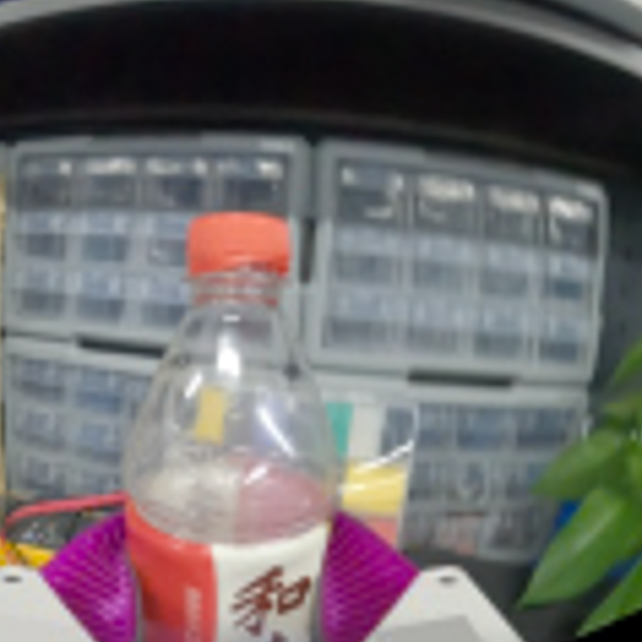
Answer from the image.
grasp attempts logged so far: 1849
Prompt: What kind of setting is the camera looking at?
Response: It looks like a workshop or storage spot, with grey cabinets of small clear drawers along the back.

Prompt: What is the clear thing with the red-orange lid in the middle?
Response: It's a clear plastic drink bottle.

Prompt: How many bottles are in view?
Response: There is one bottle.

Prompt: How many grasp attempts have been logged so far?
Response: 1849 grasp attempts have been logged so far.

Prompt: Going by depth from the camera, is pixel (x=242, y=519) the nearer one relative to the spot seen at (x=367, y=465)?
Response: Yep

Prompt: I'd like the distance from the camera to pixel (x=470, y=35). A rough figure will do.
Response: 255 mm

